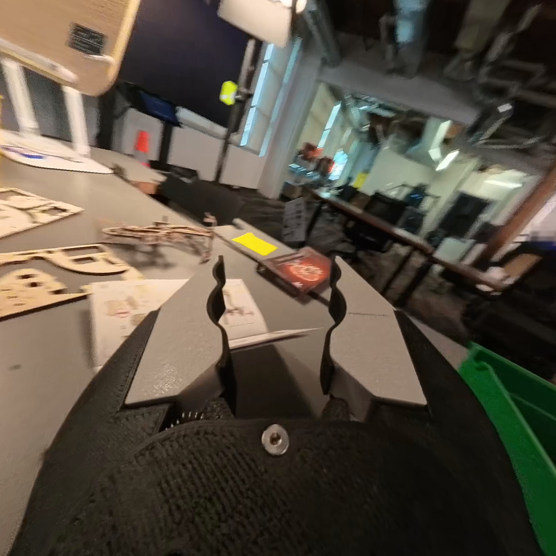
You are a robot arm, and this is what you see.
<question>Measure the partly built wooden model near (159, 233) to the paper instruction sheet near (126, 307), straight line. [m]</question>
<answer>~0.151 meters</answer>
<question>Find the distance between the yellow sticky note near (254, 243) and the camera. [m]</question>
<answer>~0.529 meters</answer>
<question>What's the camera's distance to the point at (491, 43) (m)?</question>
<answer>~2.845 meters</answer>
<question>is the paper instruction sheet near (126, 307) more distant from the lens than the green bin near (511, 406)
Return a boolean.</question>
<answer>true</answer>
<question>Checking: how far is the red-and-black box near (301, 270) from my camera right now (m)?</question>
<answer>~0.444 meters</answer>
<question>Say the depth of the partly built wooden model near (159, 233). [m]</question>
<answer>~0.330 meters</answer>
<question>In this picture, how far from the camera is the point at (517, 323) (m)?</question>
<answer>~1.478 meters</answer>
